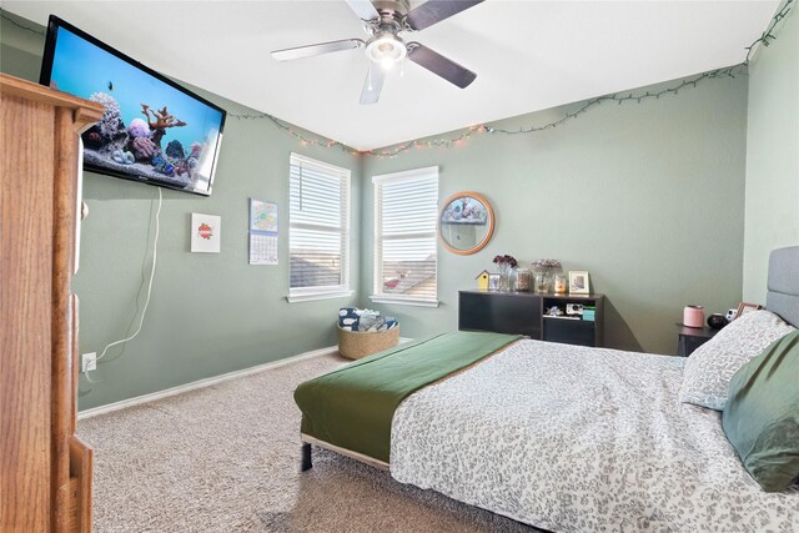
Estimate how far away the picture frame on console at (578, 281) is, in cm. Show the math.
Edges: (579, 270), (579, 295)
Real span ≈ 22.2 cm
Apparent span = 295 − 270 = 25 px
Focal length ≈ 370 px
Distance from the camera = focal length × real span ÷ apparent span = 370 × 22.2 ÷ 25 = 328.6 cm
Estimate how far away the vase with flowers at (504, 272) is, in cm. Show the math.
Edges: (503, 254), (511, 291)
Real span ≈ 37.9 cm
Apparent span = √((511 − 503)² + (291 − 254)²) = 38 px
Distance from the camera = focal length × real span ÷ apparent span = 370 × 37.9 ÷ 38 = 369.0 cm
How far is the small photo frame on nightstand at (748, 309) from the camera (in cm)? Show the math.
Edges: (734, 318), (763, 306)
Real span ≈ 19.1 cm
Apparent span = √((763 − 734)² + (318 − 306)²) = 31 px
Distance from the camera = focal length × real span ÷ apparent span = 370 × 19.1 ÷ 31 = 228.0 cm
